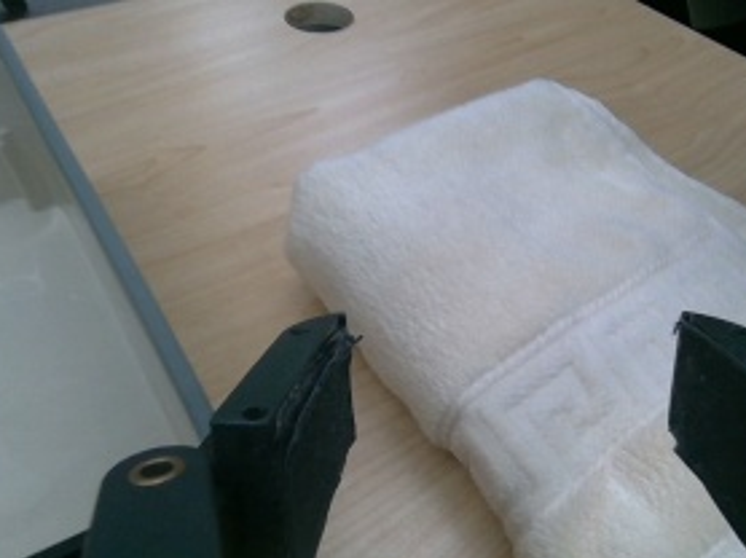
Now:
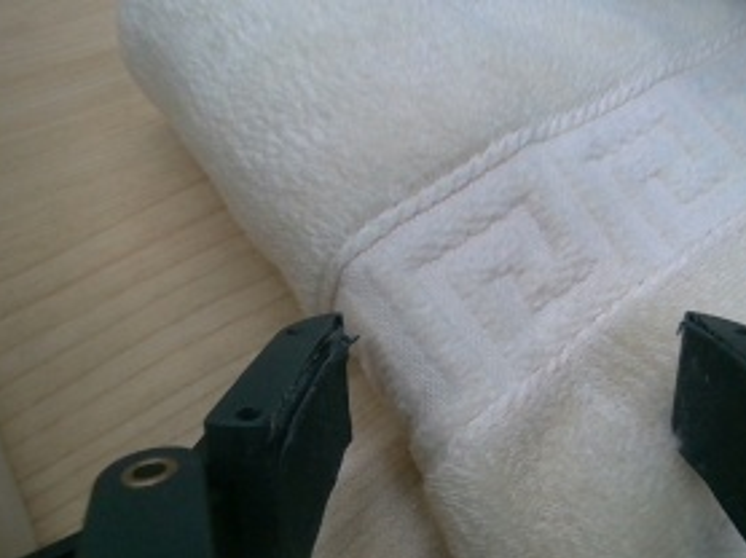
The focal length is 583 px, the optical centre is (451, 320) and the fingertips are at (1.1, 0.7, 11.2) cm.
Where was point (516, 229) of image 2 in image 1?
[565, 383]
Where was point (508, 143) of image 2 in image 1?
[559, 326]
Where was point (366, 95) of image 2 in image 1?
[471, 298]
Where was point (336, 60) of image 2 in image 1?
[451, 275]
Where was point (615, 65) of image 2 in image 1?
[623, 266]
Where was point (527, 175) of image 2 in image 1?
[571, 347]
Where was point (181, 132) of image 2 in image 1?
[333, 306]
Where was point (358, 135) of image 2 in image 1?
[468, 325]
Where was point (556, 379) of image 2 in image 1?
[595, 479]
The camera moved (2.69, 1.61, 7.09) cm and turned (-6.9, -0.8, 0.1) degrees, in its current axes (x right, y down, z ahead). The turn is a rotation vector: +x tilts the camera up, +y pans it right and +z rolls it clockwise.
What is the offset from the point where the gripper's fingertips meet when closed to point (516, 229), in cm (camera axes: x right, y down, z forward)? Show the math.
In image 1: (565, 383)
Lens distortion: small
Without the rotation = (565, 383) rotated by (6.9, 0.8, -0.1) degrees = (573, 312)
Shift in y = 312 - 229 = 83 px
Pixels from centre = 312 - 320 = -8 px
Depth = (focal length · move down - pixels from centre · move ahead) / shift = (583 · 1.61 - (-8) · 7.09) / 83 = (938.63 - (-56.72)) / 83 = 995.35 / 83 = 12.0 cm
Right of the camera = (x - centre x) · depth / focal length = (516 - 451) · 12.0 / 583 = 1.3 cm
Down from the camera = (y - centre y) · depth / focal length = (229 - 320) · 12.0 / 583 = -1.9 cm
From the fingertips = (right, down, depth) - fingertips = (1.3, -1.9, 12.0) - (1.1, 0.7, 11.2) = (0.2, -2.6, 0.8) cm
Is that point where the fingertips would close? no
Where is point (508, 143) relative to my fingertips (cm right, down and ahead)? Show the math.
In image 1: (559, 326)
Lens distortion: small
Without the rotation = (559, 326) rotated by (6.9, 0.8, -0.1) degrees = (568, 255)
Shift in y = 255 - 143 = 112 px
Pixels from centre = 255 - 320 = -65 px
Depth = (focal length · move down - pixels from centre · move ahead) / shift = (583 · 1.61 - (-65) · 7.09) / 112 = (938.63 - (-460.85)) / 112 = 1399.48 / 112 = 12.5 cm
Right of the camera = (x - centre x) · depth / focal length = (508 - 451) · 12.5 / 583 = 1.2 cm
Down from the camera = (y - centre y) · depth / focal length = (143 - 320) · 12.5 / 583 = -3.8 cm
From the fingertips = (right, down, depth) - fingertips = (1.2, -3.8, 12.5) - (1.1, 0.7, 11.2) = (0.1, -4.5, 1.3) cm
Is that point where the fingertips would close? no
